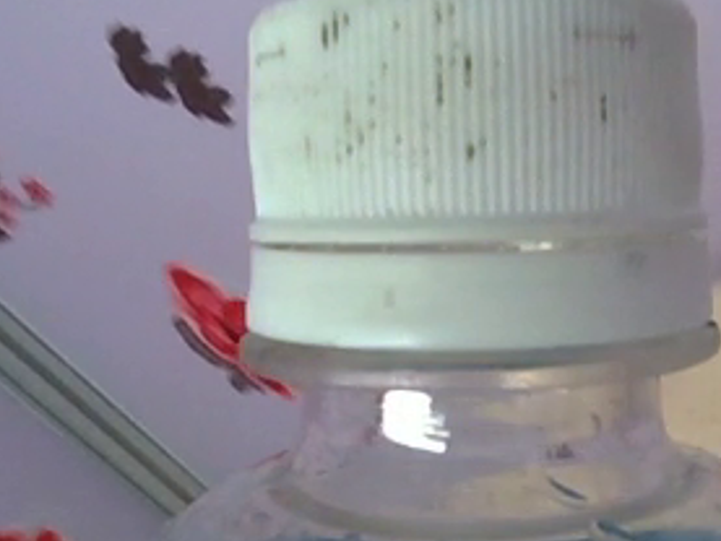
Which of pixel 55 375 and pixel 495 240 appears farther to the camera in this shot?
pixel 55 375

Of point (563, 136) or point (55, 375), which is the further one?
point (55, 375)

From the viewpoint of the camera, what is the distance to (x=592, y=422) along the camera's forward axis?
61 mm

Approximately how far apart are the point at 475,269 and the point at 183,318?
2.025ft

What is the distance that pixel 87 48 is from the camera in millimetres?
519

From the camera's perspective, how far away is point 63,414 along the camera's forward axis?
78.5 centimetres

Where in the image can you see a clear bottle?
(480, 503)

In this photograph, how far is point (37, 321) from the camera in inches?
29.60

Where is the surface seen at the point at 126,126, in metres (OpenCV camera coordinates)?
(-0.119, -0.074, 0.549)

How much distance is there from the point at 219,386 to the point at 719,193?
400 millimetres

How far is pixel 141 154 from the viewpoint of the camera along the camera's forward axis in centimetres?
56.0

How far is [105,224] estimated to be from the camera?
0.624 meters

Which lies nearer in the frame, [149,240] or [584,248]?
[584,248]

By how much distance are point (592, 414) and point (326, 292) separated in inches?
0.70

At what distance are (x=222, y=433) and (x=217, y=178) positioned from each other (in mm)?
269

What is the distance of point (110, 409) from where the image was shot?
79.7 centimetres

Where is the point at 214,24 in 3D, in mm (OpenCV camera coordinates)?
(-63, -108, 469)

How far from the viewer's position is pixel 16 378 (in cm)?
76.9
